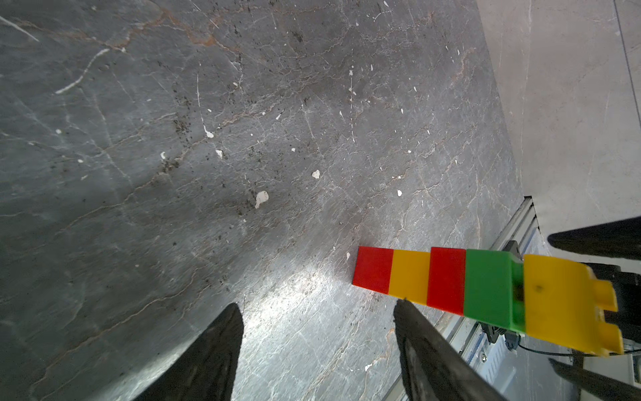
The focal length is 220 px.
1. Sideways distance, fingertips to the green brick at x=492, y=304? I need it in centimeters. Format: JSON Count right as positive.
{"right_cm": 8.4}
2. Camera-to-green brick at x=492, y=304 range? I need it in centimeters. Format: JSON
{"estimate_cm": 10.8}
